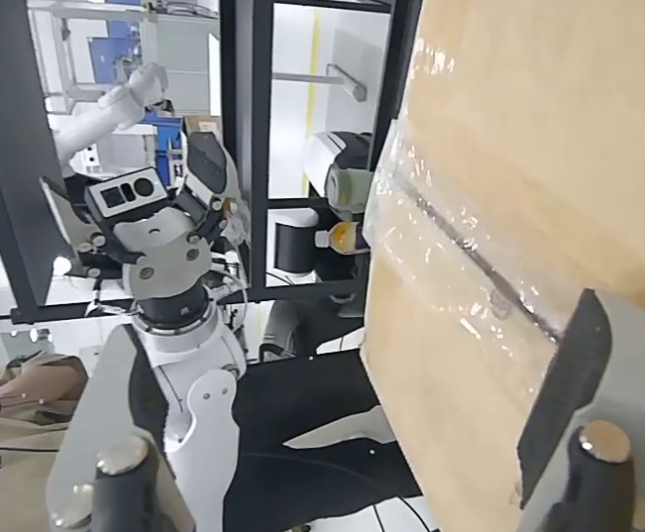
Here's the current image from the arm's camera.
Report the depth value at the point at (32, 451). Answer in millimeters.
854
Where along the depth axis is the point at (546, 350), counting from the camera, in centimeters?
12.8
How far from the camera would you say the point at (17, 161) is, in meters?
0.678
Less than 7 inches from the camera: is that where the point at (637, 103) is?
yes
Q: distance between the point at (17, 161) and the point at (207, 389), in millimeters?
442
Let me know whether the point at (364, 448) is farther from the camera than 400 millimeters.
yes
